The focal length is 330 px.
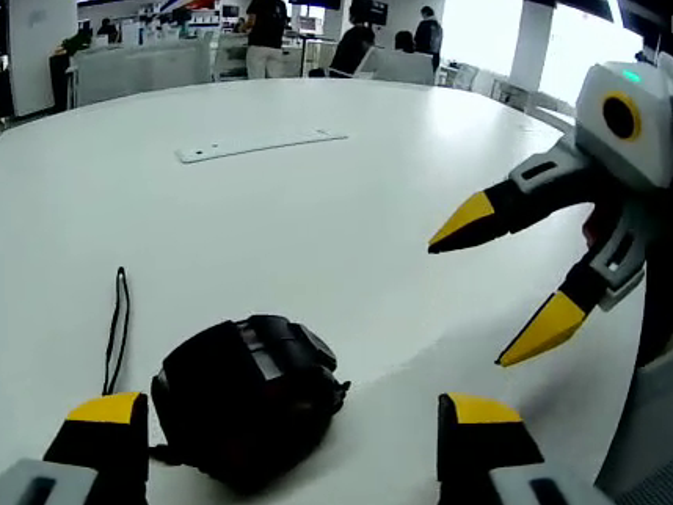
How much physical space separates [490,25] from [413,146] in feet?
20.84

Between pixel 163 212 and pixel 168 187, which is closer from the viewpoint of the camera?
pixel 163 212

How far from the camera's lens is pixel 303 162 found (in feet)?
1.53

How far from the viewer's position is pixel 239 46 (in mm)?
2635

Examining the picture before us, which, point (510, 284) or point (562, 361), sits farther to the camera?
point (510, 284)

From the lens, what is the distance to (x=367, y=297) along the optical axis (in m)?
0.27

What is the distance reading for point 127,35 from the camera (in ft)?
11.38

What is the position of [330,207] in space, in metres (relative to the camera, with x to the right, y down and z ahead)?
(-0.007, -0.051, 0.376)

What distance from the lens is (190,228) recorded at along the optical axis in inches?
12.16

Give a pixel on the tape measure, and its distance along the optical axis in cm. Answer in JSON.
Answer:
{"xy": [247, 397], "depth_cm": 11.0}

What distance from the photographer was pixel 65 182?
1.141ft

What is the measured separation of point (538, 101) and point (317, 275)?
6119mm

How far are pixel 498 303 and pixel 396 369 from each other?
0.14 m

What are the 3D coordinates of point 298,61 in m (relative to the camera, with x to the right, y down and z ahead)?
(-0.388, -2.151, 3.283)

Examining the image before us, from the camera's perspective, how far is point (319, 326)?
0.24 metres

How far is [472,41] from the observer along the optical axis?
16.594ft

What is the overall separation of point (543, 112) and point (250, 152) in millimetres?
3801

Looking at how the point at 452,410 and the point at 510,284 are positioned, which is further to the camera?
the point at 510,284
